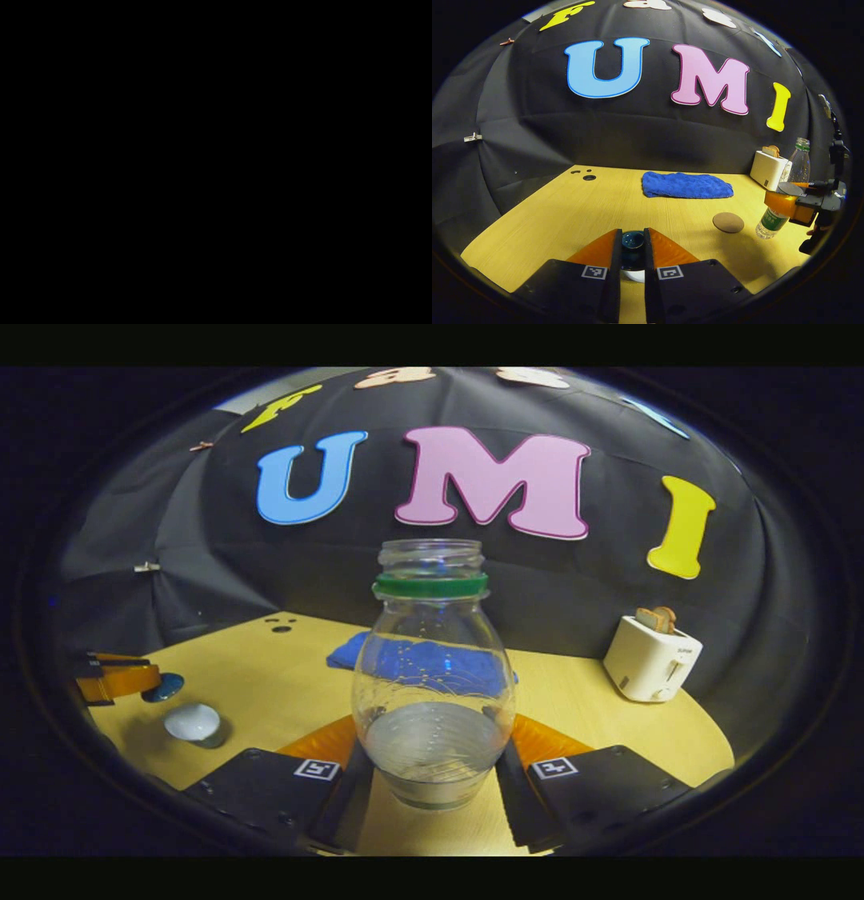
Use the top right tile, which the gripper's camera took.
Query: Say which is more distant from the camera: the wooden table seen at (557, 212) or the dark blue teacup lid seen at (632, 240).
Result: The wooden table.
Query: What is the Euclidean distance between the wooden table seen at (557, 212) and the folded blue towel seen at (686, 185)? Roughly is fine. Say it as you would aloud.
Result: Forty-three centimetres.
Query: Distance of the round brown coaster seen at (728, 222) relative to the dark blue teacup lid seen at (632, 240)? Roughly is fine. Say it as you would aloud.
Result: Thirty-two centimetres.
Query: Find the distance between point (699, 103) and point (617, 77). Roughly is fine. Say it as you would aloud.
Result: Thirty-three centimetres.
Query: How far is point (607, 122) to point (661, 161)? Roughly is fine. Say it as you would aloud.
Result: Twenty-nine centimetres.
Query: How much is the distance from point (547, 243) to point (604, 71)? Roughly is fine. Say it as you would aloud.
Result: Sixty-two centimetres.
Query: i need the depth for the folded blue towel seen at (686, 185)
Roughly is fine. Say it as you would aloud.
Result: Fifty centimetres.
